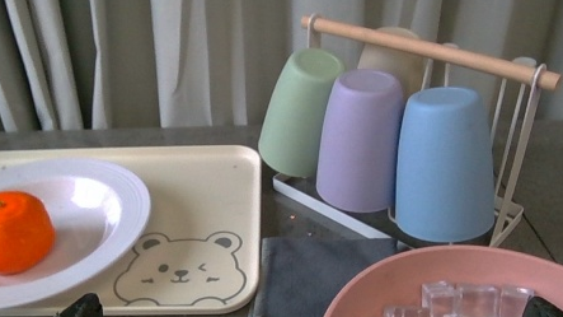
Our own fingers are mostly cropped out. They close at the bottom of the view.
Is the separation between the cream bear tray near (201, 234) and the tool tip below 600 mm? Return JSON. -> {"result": true}
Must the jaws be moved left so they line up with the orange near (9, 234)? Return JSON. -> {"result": true}
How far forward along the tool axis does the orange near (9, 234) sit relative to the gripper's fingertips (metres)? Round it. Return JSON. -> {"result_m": 0.27}
